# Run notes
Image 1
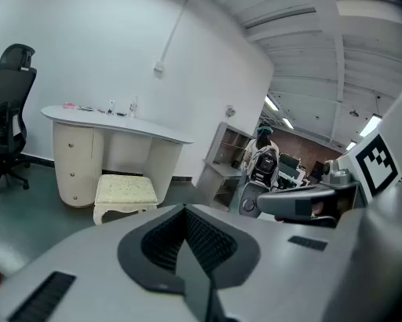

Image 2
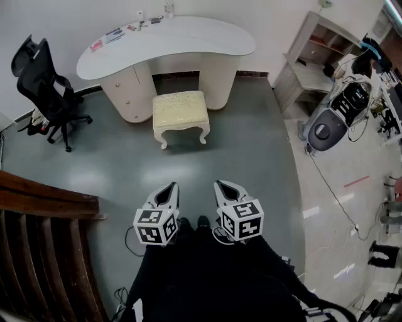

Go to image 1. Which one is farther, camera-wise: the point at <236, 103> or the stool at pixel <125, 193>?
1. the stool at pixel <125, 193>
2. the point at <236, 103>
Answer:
2. the point at <236, 103>
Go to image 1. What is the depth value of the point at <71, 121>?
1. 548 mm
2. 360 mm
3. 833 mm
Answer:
2. 360 mm
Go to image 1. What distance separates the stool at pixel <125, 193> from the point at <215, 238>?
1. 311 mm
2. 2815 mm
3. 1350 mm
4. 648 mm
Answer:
4. 648 mm
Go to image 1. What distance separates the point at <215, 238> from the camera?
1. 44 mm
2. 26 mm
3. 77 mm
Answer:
3. 77 mm
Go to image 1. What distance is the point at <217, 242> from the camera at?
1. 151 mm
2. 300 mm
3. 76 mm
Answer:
3. 76 mm
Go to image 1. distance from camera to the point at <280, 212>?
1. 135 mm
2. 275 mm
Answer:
1. 135 mm
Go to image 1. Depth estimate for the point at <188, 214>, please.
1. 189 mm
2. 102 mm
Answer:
2. 102 mm
